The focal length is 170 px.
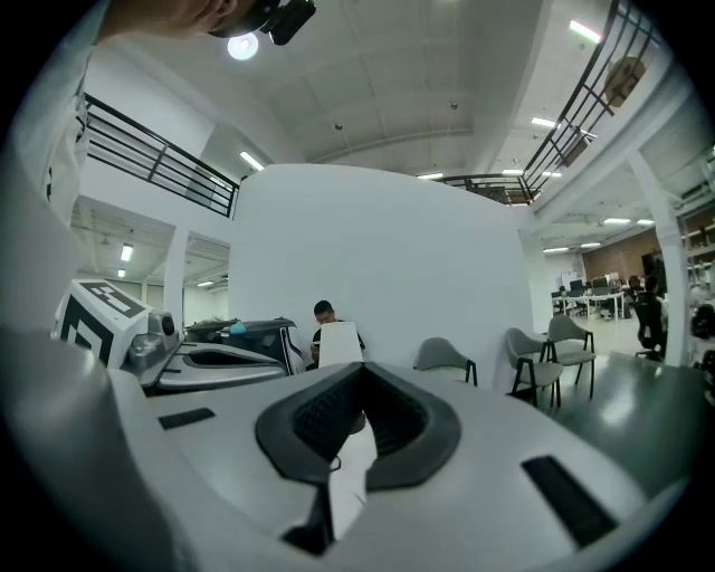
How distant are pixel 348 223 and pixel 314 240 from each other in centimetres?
45.2

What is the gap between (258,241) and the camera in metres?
2.28

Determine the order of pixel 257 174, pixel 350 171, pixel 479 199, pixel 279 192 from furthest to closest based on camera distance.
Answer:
1. pixel 257 174
2. pixel 279 192
3. pixel 350 171
4. pixel 479 199

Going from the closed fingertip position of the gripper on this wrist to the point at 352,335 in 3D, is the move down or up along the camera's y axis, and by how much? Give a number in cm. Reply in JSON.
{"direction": "down", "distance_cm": 12.4}

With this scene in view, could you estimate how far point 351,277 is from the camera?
178.4 centimetres

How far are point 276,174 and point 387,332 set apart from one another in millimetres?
2974

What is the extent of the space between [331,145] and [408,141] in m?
2.54

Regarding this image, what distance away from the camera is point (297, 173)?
227.8 cm

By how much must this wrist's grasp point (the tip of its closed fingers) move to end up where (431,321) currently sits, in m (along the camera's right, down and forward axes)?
(0.669, 0.325, 1.417)

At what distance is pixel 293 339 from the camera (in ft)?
5.27

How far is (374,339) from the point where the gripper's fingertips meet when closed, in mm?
1612

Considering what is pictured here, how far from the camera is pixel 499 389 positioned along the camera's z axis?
123.7 centimetres

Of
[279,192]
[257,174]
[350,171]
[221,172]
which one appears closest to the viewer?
[350,171]

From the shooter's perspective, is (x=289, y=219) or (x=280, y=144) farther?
(x=280, y=144)

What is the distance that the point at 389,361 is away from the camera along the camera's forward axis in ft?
5.11

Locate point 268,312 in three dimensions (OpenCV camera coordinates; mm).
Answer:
(-1204, 402, 2032)

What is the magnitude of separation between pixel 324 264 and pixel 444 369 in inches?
64.33

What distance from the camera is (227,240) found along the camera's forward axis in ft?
8.18

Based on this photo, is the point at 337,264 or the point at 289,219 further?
the point at 289,219

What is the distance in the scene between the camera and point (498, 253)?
4.715ft

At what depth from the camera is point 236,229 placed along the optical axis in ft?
8.34

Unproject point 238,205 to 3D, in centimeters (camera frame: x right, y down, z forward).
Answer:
(-233.2, -144.6, 266.2)

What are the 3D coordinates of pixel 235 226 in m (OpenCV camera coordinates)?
(-2.272, -0.990, 2.577)

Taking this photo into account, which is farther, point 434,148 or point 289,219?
point 434,148

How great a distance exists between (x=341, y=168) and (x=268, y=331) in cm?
215.0

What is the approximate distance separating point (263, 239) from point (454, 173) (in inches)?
277.93

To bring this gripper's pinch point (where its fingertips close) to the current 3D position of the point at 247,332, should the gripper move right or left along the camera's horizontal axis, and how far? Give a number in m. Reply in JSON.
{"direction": "left", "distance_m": 0.881}
